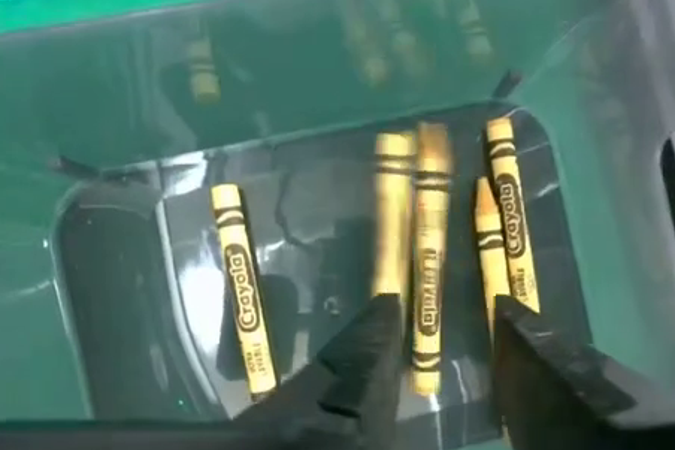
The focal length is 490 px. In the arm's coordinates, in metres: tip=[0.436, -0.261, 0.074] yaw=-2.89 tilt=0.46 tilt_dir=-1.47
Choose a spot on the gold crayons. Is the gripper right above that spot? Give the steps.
Gold crayons: pixel (420, 257)
Where the gripper would land: (431, 310)
Gap right in the image ≈ -0.004 m
Gap up in the image ≈ 0.017 m
Image right, in the arm's axes = (cos(yaw), sin(yaw)) = (cos(-2.89), sin(-2.89)) = (-0.969, -0.249)
Image up, in the arm's axes = (-sin(yaw), cos(yaw)) = (0.249, -0.969)
Move = gap right * image right + gap up * image up = -0.004 * (-0.969, -0.249) + 0.017 * (0.249, -0.969) = (0.008, -0.015) m
Goal = tip + move = (0.436, -0.261) + (0.008, -0.015) = (0.444, -0.276) m
Distance to move = sqrt(0.008^2 + (-0.015)^2) = 0.017 m
Lined up (within 0.02 m)? 0.017 < 0.02, so yes
